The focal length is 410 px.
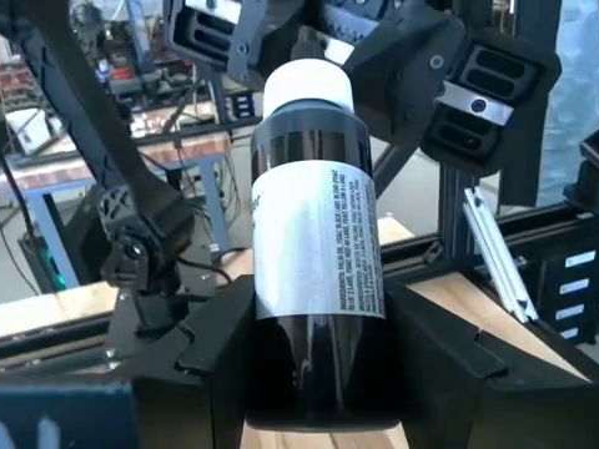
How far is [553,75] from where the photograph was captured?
0.182m

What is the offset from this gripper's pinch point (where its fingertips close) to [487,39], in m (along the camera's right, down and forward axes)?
(0.077, -0.103, 0.073)

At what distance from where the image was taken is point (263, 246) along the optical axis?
0.316 ft

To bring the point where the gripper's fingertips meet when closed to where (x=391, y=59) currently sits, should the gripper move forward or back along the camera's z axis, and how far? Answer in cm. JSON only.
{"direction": "forward", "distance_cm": 6.4}

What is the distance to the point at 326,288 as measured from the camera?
0.287ft

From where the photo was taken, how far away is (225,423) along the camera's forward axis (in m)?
0.064

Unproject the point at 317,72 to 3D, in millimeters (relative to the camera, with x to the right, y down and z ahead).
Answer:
(5, -42, 113)

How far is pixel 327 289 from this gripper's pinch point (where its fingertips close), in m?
0.023

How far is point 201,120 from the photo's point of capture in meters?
1.570

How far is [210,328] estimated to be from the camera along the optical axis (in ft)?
0.240

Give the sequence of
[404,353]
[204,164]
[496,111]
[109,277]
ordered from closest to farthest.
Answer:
[404,353] → [496,111] → [109,277] → [204,164]

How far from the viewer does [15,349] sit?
0.478 m

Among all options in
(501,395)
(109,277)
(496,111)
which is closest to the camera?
(501,395)

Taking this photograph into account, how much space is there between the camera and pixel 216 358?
6.2cm

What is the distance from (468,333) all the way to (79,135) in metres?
0.391

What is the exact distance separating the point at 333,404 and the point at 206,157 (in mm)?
1401

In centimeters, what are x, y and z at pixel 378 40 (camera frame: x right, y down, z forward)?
(3.3, -7.6, 16.9)

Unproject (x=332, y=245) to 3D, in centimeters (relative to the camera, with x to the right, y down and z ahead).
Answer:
(0.7, 0.5, 9.1)

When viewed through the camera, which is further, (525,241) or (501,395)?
(525,241)

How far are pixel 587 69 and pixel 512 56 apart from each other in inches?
77.99

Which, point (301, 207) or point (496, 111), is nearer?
point (301, 207)

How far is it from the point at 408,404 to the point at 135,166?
1.224 feet

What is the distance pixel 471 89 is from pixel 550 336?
12.88 inches

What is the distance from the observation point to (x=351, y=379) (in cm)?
8.3

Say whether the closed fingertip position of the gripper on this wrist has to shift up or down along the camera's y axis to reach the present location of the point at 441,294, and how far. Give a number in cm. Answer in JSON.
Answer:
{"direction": "down", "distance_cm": 6.6}

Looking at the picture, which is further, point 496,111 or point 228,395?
point 496,111

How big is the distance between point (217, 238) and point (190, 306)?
45.31 inches
